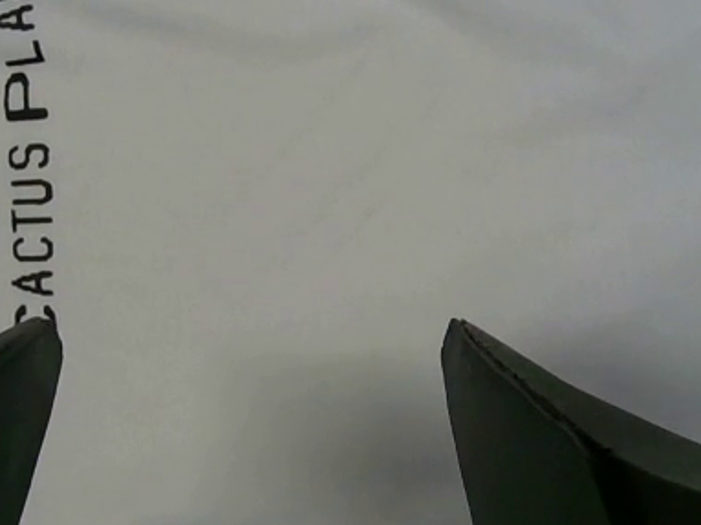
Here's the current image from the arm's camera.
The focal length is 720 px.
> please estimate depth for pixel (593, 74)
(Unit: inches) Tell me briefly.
Pixel (593, 74) has a depth from the camera of 8.7in.
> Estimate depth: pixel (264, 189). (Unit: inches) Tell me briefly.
Measured from the camera, pixel (264, 189) is 9.9in away.
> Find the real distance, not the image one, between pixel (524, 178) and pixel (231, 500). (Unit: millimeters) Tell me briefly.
Measured in 3D, the distance from pixel (524, 178) to pixel (231, 500) is 153mm.
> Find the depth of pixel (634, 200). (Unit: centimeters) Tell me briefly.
In this image, the depth of pixel (634, 200) is roughly 22.0cm.
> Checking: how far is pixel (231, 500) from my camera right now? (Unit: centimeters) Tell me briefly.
Along the camera's viewing axis, pixel (231, 500) is 26.1cm out.
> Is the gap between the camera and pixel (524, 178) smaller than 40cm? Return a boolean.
True
